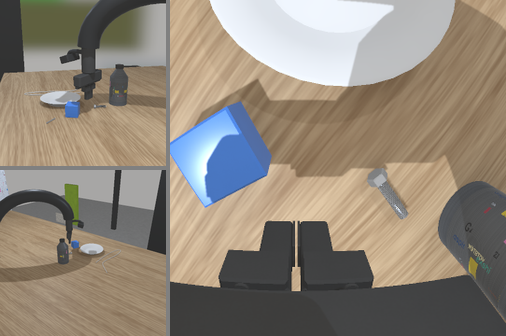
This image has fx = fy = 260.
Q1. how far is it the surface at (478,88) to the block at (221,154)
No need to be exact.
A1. I get 0.18 m.

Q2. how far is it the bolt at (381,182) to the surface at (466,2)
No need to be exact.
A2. I get 0.15 m.

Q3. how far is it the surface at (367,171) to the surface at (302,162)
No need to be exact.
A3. I get 0.05 m.

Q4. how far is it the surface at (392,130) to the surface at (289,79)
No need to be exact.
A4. I get 0.08 m.

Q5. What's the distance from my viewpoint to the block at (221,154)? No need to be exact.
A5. The depth is 0.12 m.

